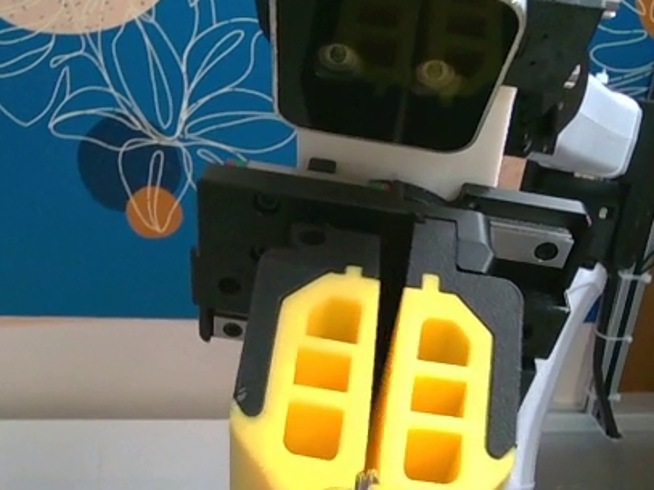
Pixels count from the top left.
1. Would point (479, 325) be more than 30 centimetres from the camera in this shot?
No.
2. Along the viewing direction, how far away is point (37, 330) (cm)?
76.5 centimetres.
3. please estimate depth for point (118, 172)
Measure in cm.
70.3 centimetres.
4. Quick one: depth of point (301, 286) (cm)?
13.4 centimetres.
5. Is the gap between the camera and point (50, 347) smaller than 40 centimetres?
No.
